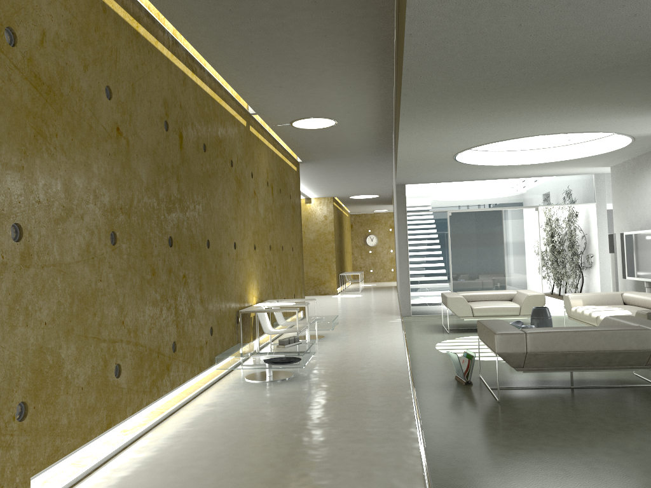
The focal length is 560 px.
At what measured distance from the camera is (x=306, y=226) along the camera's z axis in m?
19.0

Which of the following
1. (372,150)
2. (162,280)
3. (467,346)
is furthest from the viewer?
(372,150)

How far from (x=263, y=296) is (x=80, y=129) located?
4971mm

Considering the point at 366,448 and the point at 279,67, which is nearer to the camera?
the point at 366,448

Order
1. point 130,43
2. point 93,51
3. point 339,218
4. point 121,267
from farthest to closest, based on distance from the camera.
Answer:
point 339,218 → point 130,43 → point 121,267 → point 93,51

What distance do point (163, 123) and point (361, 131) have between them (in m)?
4.94

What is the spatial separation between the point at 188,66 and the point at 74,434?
359 centimetres

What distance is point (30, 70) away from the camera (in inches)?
119

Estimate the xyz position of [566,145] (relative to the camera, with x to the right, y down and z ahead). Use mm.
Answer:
(3939, -1618, 9229)

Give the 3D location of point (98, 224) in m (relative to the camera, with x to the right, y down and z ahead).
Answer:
(-1.47, -0.13, 3.65)

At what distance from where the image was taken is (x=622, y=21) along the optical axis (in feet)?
11.9

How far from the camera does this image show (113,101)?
12.9 feet

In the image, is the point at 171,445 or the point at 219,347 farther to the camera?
the point at 219,347

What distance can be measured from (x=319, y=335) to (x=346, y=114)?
11.5 ft

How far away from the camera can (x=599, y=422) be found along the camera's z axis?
401 cm

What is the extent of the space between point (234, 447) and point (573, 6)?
353 centimetres

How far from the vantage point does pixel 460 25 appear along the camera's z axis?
3.59 m

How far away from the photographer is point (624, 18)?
360 cm

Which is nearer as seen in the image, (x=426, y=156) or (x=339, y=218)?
(x=426, y=156)

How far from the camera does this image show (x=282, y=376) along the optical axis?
237 inches

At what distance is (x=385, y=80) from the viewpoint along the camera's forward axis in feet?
21.6

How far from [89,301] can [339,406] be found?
7.41 ft

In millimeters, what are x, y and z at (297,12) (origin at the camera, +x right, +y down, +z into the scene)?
(-229, -1921, 4674)
